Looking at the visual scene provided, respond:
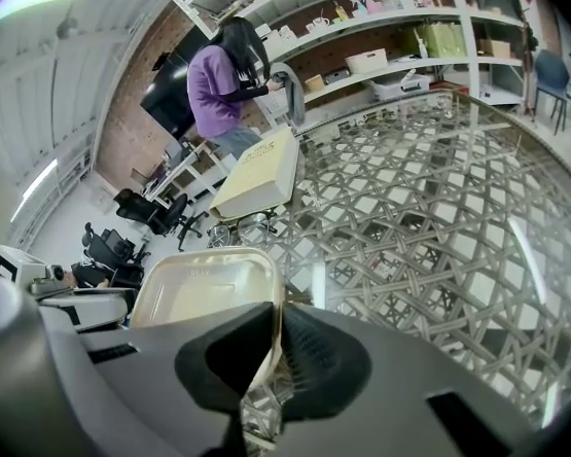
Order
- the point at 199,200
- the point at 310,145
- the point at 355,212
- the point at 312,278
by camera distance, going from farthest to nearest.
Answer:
the point at 199,200, the point at 310,145, the point at 355,212, the point at 312,278

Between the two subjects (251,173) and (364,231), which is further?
(251,173)

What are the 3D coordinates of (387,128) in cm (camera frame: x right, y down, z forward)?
(19.8, -19.2, 24.0)

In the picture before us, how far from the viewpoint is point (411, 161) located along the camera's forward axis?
0.577ft

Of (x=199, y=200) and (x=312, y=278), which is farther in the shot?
(x=199, y=200)

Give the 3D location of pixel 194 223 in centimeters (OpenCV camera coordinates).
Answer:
(-132.9, -6.6, 207.4)

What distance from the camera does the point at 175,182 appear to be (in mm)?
2405

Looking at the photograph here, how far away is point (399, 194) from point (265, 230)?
0.615ft

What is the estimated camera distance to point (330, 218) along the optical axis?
193 mm

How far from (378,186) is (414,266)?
110 millimetres

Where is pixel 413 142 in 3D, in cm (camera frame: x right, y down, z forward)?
(20.5, -13.5, 19.0)

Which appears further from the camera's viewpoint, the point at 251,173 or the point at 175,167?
the point at 175,167

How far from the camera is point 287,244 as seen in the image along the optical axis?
20.1 cm

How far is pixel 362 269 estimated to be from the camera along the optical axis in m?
0.139

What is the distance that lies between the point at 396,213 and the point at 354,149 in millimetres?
159

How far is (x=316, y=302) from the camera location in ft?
0.468

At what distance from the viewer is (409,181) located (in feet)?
0.531

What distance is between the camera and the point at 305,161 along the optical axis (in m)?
0.304

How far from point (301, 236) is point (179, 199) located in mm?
2067

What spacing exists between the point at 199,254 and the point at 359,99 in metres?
1.999

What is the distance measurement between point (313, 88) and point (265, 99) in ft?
1.220

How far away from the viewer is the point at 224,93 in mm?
646

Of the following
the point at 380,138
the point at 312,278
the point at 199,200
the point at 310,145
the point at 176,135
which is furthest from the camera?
the point at 199,200
